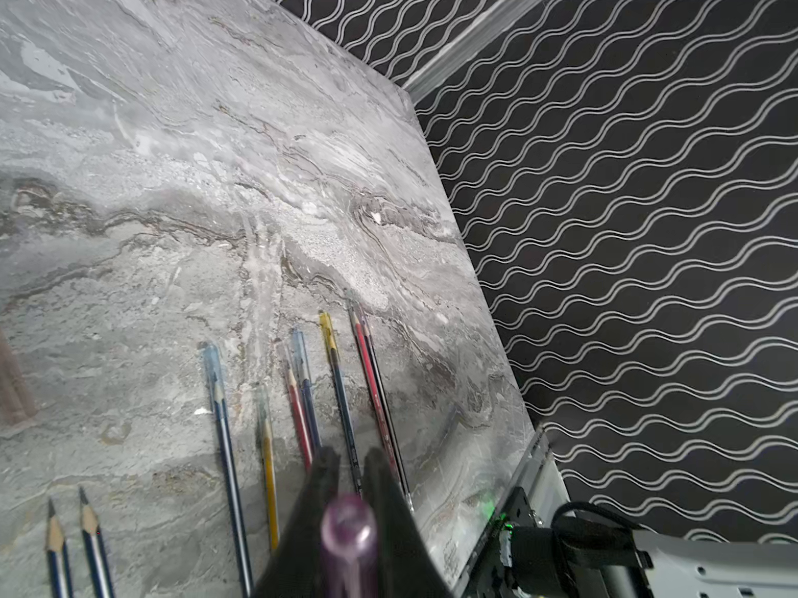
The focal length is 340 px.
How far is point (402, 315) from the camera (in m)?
0.441
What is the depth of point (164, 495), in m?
0.197
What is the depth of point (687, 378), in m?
0.521
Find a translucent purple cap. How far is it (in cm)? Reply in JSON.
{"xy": [348, 524], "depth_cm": 6.6}
